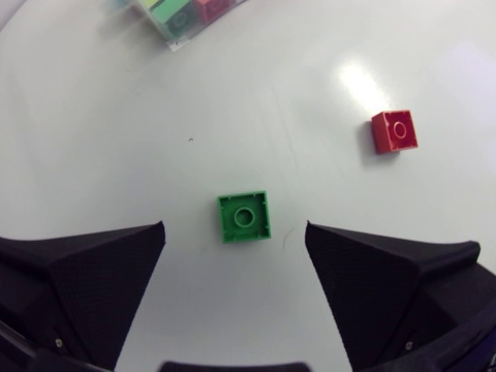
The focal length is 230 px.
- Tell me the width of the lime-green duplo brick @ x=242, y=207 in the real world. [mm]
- About 32 millimetres.
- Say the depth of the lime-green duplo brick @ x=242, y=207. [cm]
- About 14.9 centimetres.
